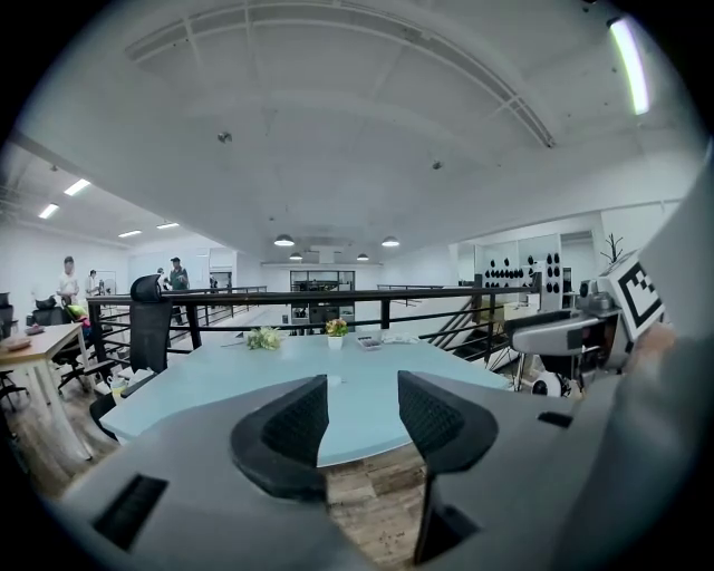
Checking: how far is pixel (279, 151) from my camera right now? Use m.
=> 2.26 m.
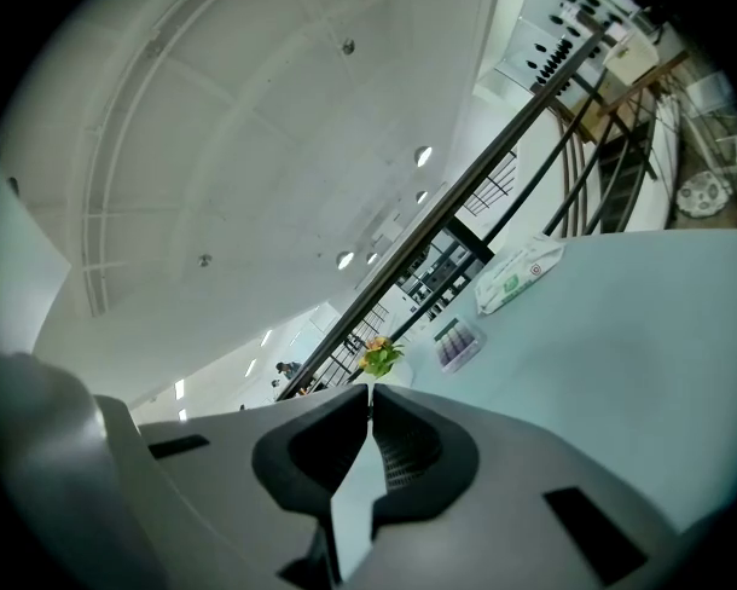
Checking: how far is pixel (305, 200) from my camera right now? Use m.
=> 3.30 m.
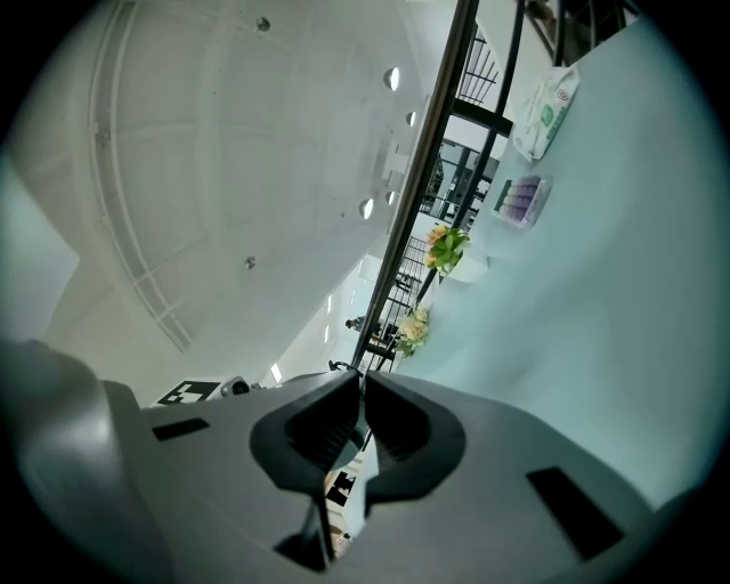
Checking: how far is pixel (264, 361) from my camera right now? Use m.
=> 2.30 m.
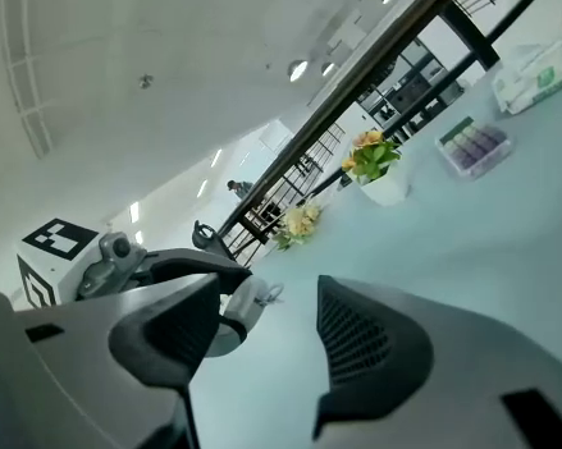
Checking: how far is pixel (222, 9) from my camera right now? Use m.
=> 1.72 m.
